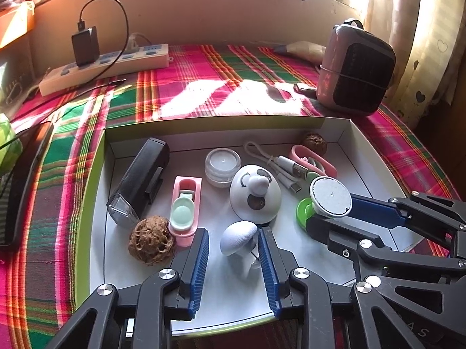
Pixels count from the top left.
Input: The shallow white box or the black lamp: which one is farther away from the camera?
Output: The shallow white box
Input: distance camera the pink clip
Output: Approx. 17.5cm
Input: Which lies at the greater depth: the power strip or the small jar?
Output: The power strip
Input: What's the distance to the heater from the camera position?
Output: Approx. 22.2cm
Input: Let's figure out how wide the small jar is.
Output: Approx. 2.5cm
Input: I'd like the distance from the camera to the panda dome.
Output: Approx. 13.7cm
